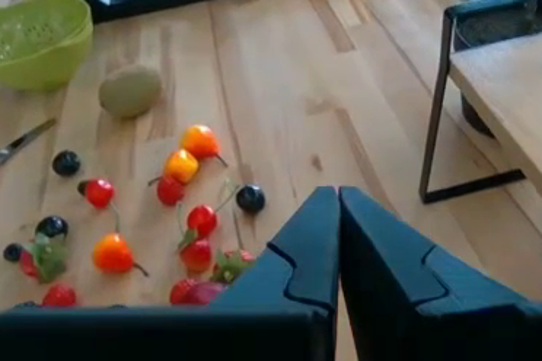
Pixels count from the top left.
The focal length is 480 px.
In this image, the depth of the green colander is roughly 59 cm.
The real width of the dull-green kiwi-like ball is roughly 6 cm.
Measured in 3D, the distance from the dull-green kiwi-like ball located at (130, 89) to the fruit located at (64, 163) is 10 cm.
